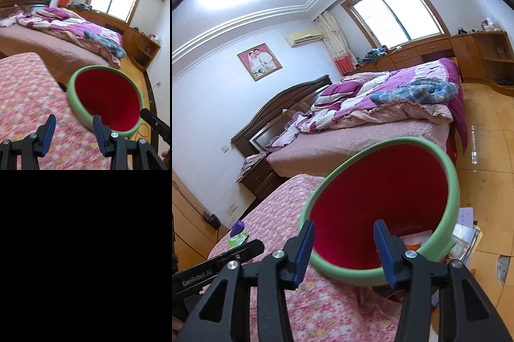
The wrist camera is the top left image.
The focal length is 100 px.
How much is the distance from the green-rimmed red bin at (73, 88) to the spot at pixel (77, 42), in cm? Leave out the unit.
=> 59.4
What's farther from the viewpoint: the spot at pixel (132, 107) or the green-rimmed red bin at (73, 88)?
=> spot at pixel (132, 107)
The spot at pixel (154, 104) and the pink floral tablecloth at (26, 101): distance, in cm? Leave out the unit.
=> 155.5
Which is nearer to the camera, would you say: the spot at pixel (4, 120) or the pink floral tablecloth at (26, 101)?
=> spot at pixel (4, 120)
The spot at pixel (51, 166) vs the spot at pixel (109, 29): is the first one nearer the camera? True or false?
=> true
Is the spot at pixel (46, 64) or is the spot at pixel (154, 104) the farther one from the camera?
=> spot at pixel (154, 104)
Compute the depth of the spot at pixel (77, 42) in camera coordinates. In cm, please. Leave out the unit.
=> 70.9
